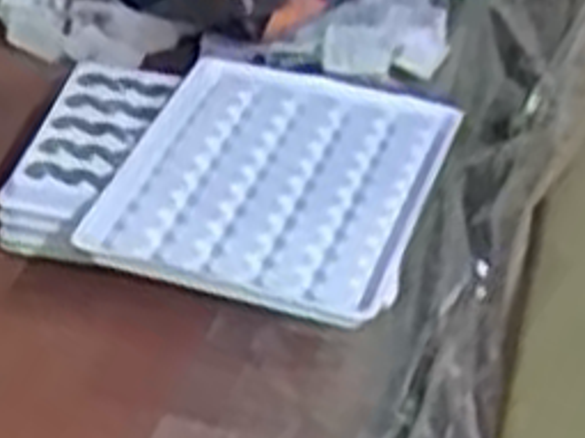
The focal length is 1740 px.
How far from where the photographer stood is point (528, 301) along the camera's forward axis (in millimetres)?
500

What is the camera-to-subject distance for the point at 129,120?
0.58 metres

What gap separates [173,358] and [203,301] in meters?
0.02

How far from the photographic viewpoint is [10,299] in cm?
53.9

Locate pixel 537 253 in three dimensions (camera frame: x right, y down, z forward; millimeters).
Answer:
(72, 10, 517)

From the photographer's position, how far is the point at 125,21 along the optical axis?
2.167ft

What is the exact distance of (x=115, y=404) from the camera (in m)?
0.49

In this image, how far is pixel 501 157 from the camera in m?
0.57

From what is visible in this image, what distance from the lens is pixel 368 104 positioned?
0.60 m

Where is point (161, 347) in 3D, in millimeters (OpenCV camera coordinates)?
(-40, 39, 524)

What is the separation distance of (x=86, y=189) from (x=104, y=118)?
1.71 inches

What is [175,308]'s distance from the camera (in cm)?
53.1

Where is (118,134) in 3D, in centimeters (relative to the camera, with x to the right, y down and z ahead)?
(-5.8, -2.8, 57.5)

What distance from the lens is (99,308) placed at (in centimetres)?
54.0
